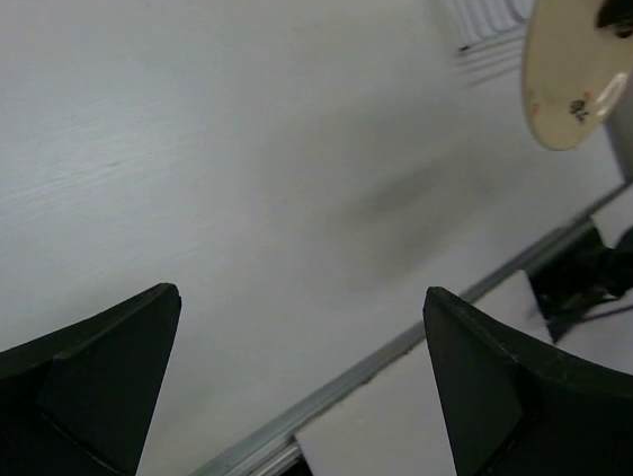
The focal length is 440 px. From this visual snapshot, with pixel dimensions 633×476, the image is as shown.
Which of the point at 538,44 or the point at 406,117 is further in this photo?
the point at 406,117

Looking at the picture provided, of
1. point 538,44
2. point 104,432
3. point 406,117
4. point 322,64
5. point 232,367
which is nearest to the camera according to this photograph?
point 104,432

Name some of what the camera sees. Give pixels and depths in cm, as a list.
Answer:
- rack (482,2): 67.9 cm

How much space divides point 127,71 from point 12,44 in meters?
0.094

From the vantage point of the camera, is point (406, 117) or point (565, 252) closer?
point (406, 117)

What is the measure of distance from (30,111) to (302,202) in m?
0.269

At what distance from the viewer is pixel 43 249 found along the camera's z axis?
376mm

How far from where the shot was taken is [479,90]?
2.135ft

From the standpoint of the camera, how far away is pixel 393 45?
1.922 feet

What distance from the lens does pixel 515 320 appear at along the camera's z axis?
61.9cm

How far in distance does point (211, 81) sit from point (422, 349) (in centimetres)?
39.1

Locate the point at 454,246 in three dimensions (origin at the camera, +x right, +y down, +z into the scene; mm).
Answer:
(184, 11, 590)

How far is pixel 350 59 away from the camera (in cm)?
55.1

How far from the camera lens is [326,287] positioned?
1.627ft

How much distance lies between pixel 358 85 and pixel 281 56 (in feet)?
0.344

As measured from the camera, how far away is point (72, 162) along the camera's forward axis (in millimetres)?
395

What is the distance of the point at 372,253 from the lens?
0.529 meters

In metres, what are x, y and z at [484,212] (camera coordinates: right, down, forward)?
(0.238, -0.036, 0.625)
